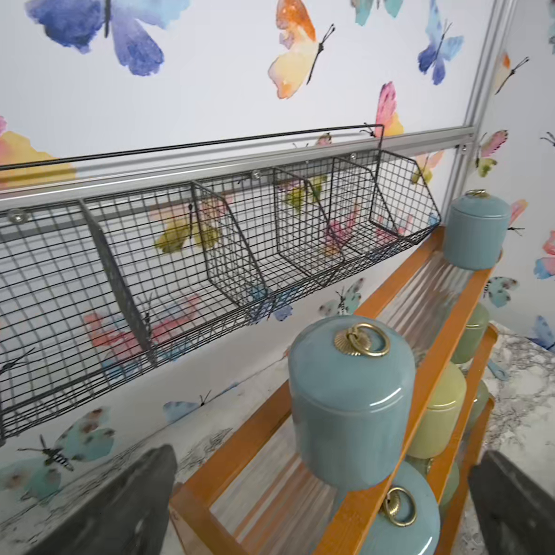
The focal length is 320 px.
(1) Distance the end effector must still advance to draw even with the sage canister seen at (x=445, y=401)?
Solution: 17.4cm
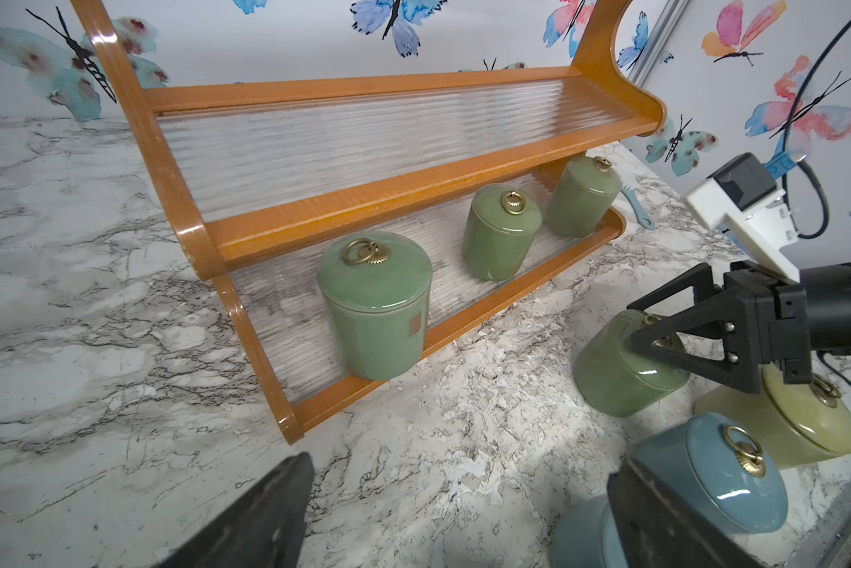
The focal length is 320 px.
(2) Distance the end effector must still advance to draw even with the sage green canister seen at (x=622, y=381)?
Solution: 14.7cm
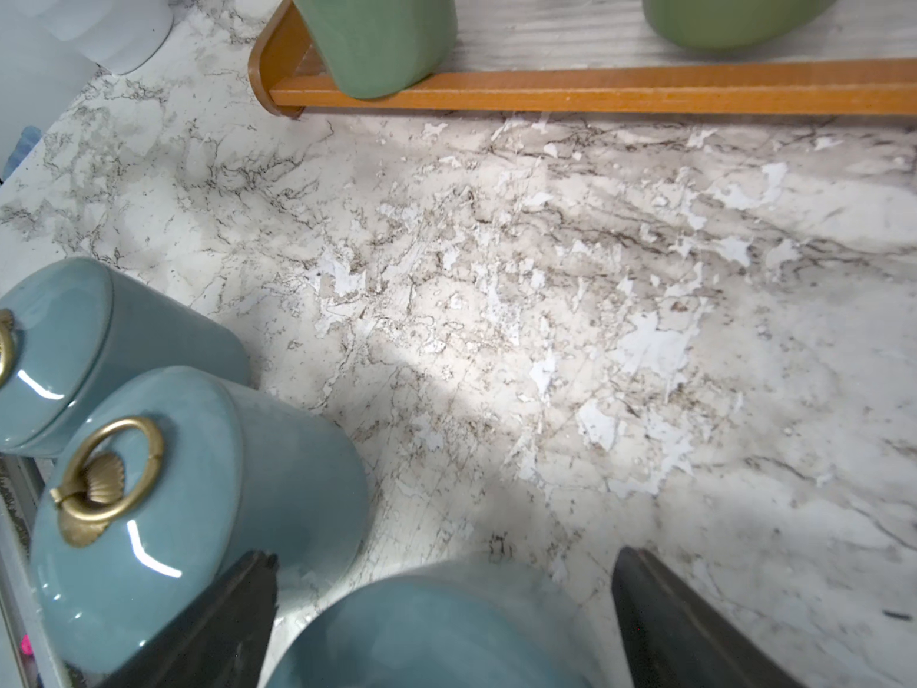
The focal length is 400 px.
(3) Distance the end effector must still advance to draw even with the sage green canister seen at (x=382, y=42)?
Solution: 16.9cm
